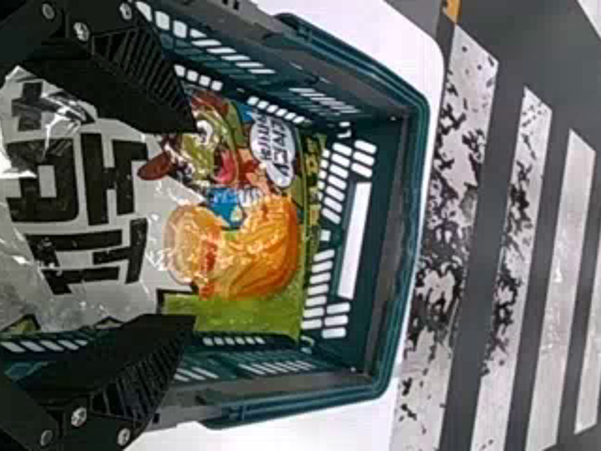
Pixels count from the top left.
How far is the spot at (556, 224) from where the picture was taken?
~2.61 metres
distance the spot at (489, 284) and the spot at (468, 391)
~0.57 metres
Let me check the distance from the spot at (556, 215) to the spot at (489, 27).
~1.38 metres
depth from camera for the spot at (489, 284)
~2.11 metres
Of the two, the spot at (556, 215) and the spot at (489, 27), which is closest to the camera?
The spot at (489, 27)
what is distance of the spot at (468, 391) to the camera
~2.07 metres
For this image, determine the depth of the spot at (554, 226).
~2.58 metres
